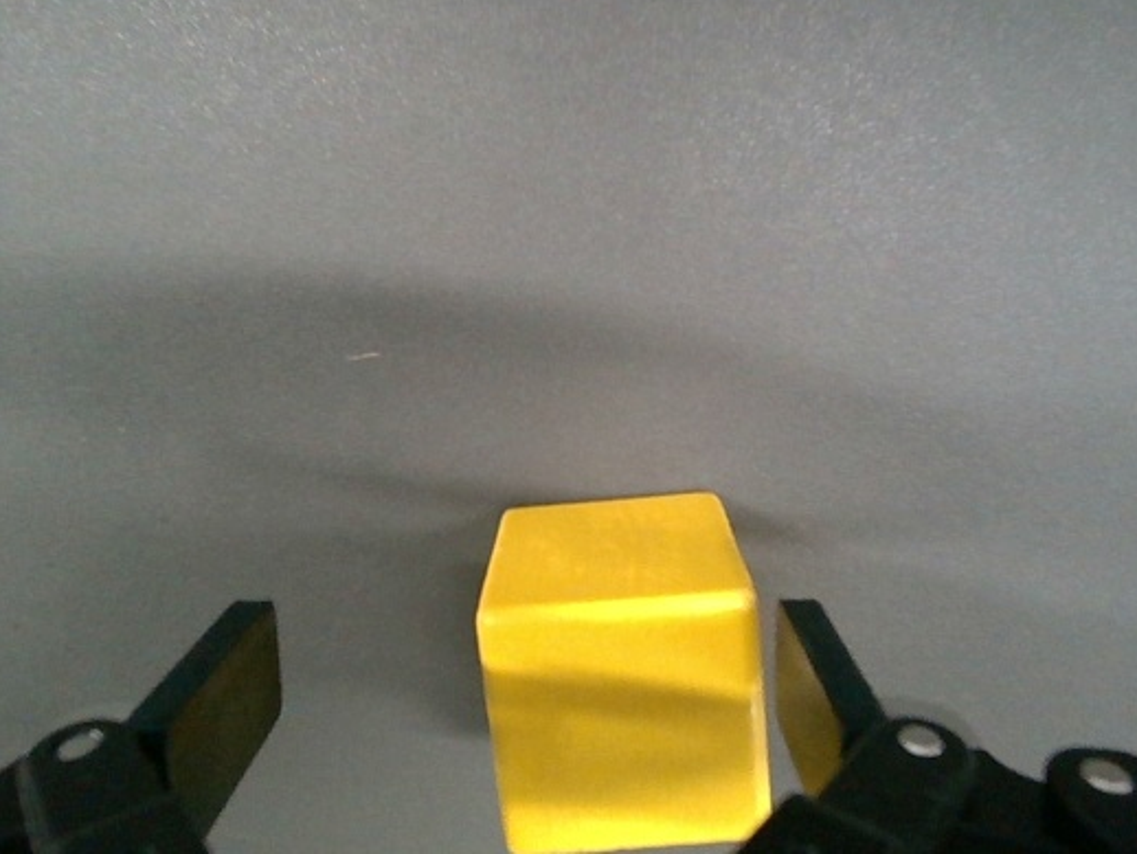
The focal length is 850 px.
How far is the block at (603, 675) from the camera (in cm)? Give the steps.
Physical size: about 4.8 cm
Endpoints: (482, 686), (762, 663)
Size in pixels = sqrt((762 - 482)^2 + (686 - 663)^2) = 281 px
Depth = focal length * physical size / size in pixels = 850 * 4.8 / 281 = 14.5 cm
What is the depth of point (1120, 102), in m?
0.182
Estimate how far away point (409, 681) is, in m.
0.200
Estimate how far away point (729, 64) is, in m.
0.181
